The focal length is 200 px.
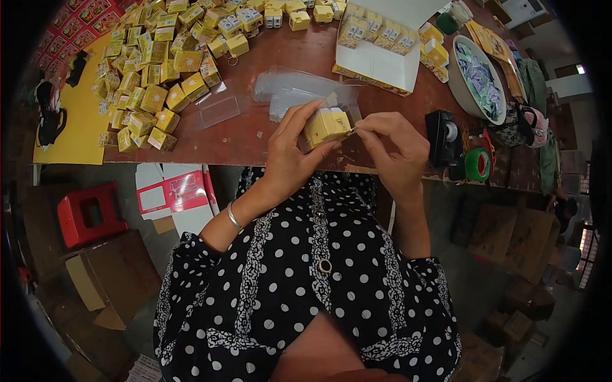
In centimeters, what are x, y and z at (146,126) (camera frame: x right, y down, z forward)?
(-32.9, -12.0, 29.9)

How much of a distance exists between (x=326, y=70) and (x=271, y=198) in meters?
0.324

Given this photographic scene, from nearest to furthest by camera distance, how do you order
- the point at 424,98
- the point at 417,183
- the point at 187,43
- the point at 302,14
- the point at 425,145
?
1. the point at 425,145
2. the point at 417,183
3. the point at 187,43
4. the point at 302,14
5. the point at 424,98

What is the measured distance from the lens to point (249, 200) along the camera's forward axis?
0.966 feet

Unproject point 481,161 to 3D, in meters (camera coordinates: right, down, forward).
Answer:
(0.568, -0.072, 0.439)

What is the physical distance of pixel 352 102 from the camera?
0.398 m

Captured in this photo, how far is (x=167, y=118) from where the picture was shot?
1.083ft

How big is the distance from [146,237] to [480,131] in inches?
68.54

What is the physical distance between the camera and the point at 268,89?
1.265 feet

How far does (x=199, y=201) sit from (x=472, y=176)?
1049 millimetres

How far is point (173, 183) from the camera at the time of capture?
0.756 m

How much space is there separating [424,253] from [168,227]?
1.048m

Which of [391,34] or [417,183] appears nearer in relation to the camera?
[417,183]

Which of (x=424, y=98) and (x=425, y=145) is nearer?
(x=425, y=145)

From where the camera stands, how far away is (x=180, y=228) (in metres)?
0.784

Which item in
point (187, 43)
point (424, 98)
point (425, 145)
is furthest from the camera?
point (424, 98)

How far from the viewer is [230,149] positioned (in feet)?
1.285

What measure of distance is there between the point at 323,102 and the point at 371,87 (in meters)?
0.248

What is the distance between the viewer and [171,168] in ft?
2.504

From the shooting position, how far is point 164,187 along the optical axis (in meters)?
0.751

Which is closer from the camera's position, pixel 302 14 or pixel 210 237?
pixel 210 237

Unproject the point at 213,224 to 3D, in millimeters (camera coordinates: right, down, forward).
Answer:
(-162, 73, 321)

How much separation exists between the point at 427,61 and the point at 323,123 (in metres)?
0.477
